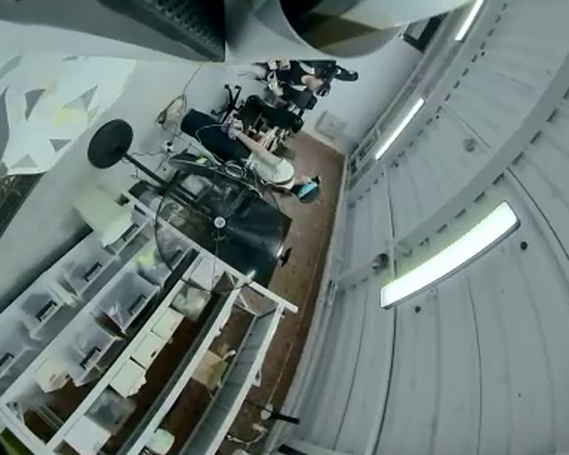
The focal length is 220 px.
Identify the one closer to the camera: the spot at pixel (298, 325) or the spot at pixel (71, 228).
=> The spot at pixel (71, 228)
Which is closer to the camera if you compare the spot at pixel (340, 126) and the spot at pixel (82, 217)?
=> The spot at pixel (82, 217)
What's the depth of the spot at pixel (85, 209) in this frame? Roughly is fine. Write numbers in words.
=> One hundred thirty-seven centimetres
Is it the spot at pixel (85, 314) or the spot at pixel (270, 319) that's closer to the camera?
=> The spot at pixel (85, 314)
